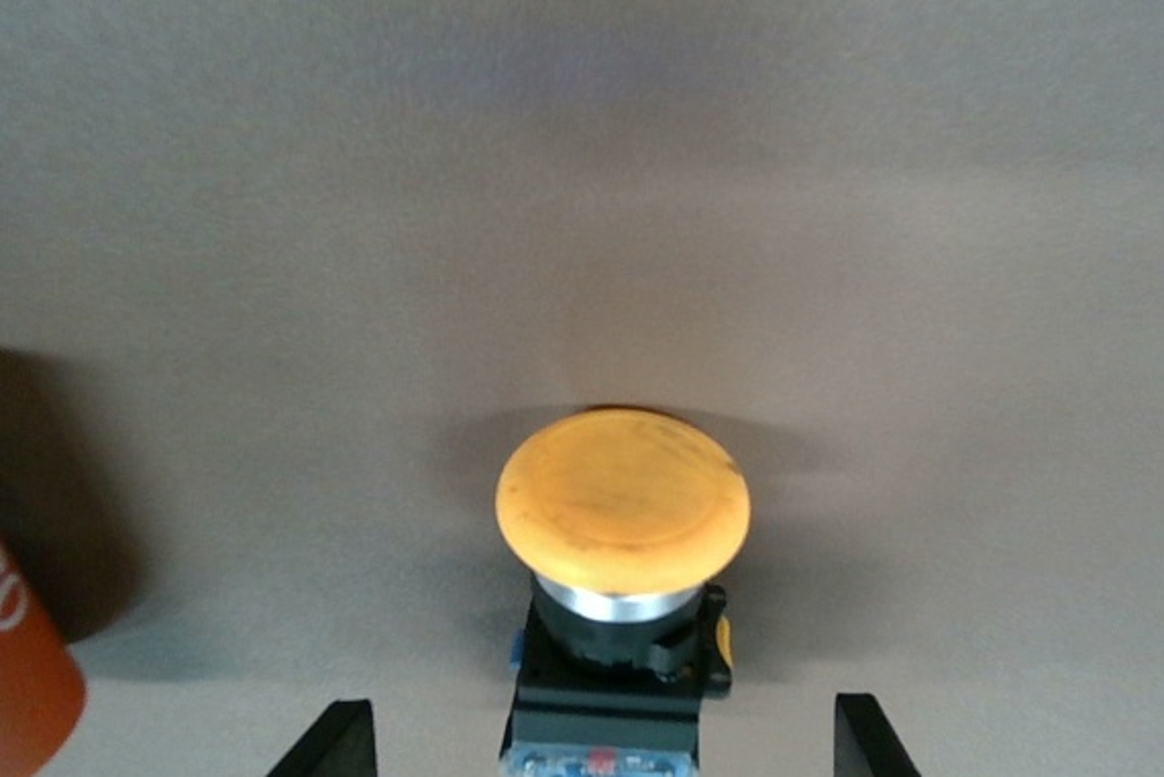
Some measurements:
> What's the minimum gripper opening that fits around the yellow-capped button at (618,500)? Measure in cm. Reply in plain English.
The real-world width of the yellow-capped button at (618,500) is close to 3.8 centimeters.
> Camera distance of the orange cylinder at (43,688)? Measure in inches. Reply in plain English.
The orange cylinder at (43,688) has a depth from the camera of 5.9 inches.
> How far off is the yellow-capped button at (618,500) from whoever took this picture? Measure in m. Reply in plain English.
The camera is separated from the yellow-capped button at (618,500) by 0.117 meters.
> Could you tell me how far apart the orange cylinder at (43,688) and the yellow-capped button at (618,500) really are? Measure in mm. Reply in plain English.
The real-world distance between the orange cylinder at (43,688) and the yellow-capped button at (618,500) is approximately 122 millimeters.
